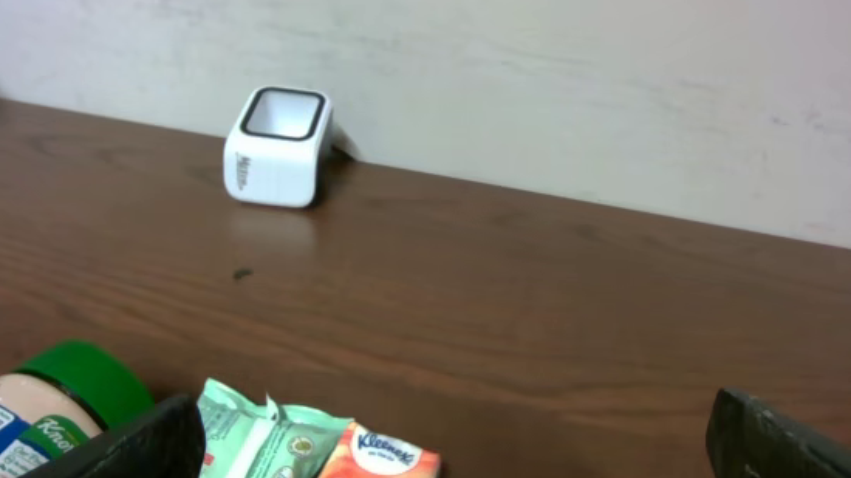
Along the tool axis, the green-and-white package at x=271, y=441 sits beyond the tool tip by 10.4 centimeters.
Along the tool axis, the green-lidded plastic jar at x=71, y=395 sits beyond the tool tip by 9.5 centimeters.
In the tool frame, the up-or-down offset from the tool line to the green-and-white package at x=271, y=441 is 10.7 centimeters down.
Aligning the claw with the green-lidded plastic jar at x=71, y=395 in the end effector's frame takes 16.1 centimeters left and 7.2 centimeters down.
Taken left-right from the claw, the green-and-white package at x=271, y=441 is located 8.3 centimeters left.
